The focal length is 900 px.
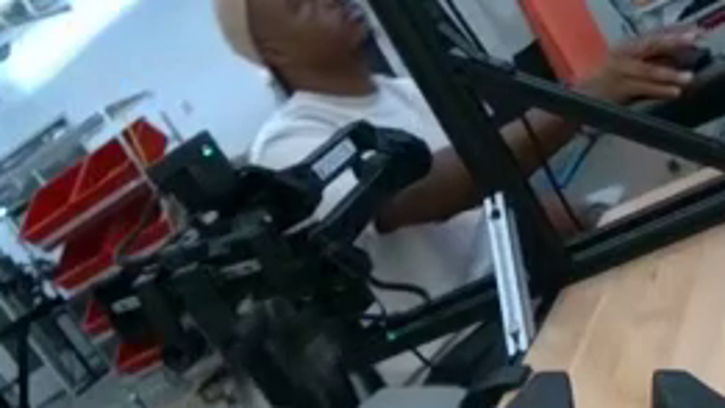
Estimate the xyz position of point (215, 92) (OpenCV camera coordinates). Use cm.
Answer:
(-76.6, -59.7, 517.2)

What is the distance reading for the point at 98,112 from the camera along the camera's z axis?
514.9cm

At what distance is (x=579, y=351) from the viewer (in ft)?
2.161

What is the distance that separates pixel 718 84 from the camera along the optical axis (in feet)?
3.197

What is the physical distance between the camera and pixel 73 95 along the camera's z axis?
515.6cm

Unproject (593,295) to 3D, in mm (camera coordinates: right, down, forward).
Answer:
(197, 78, 748)

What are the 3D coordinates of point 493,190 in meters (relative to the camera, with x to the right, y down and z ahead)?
(0.119, -0.012, 0.807)

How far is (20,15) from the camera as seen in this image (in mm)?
5116

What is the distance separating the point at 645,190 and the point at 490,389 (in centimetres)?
28.8

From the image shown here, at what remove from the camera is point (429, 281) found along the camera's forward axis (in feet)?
3.269

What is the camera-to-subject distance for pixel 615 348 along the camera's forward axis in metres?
0.625

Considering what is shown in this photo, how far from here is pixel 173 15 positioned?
516.7cm

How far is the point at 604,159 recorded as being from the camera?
837 mm
